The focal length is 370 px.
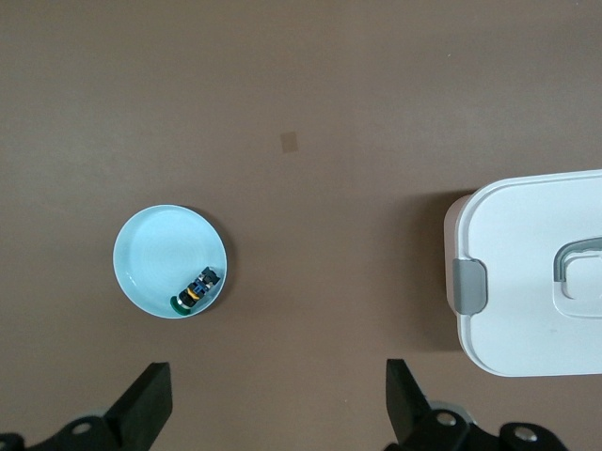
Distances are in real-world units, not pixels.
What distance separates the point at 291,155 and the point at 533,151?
364mm

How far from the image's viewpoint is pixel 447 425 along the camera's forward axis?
10.0cm

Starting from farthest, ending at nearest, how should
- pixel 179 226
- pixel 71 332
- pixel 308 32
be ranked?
pixel 71 332 → pixel 179 226 → pixel 308 32

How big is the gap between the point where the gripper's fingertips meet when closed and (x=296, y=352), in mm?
460

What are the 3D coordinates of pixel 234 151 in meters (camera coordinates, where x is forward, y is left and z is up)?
(0.567, 0.108, 0.121)

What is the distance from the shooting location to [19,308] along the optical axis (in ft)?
2.040

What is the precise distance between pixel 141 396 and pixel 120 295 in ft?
1.800

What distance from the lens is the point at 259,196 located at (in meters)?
0.573

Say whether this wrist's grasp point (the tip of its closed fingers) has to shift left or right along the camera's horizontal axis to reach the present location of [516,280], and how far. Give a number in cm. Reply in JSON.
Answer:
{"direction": "right", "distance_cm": 25.4}

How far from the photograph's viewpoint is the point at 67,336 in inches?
24.53

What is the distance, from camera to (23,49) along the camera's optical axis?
1.859 ft

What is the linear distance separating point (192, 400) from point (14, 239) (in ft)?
1.330

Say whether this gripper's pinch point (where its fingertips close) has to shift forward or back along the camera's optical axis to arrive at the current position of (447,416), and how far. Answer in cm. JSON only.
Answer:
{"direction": "back", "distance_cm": 6.1}

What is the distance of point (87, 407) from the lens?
0.638 meters

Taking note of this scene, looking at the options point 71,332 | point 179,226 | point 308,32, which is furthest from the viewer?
point 71,332

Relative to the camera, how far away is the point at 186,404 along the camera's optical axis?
0.626 m

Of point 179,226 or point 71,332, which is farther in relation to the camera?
point 71,332

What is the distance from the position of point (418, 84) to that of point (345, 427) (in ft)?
1.853

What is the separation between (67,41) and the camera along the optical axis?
0.561 m

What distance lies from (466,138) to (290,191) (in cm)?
27.7

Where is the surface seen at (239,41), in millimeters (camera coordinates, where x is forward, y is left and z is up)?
(546, 97, 283)

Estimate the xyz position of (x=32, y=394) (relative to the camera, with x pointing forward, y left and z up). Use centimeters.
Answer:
(64.0, 48.0, -29.2)

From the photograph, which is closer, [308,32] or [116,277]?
[308,32]

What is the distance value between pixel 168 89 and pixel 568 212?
1.852 feet

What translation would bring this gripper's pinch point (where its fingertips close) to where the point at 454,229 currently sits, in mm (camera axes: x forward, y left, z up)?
(261, -187, 62)

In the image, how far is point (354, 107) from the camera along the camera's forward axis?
1.799ft

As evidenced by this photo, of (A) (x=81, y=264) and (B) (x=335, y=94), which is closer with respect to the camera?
(B) (x=335, y=94)
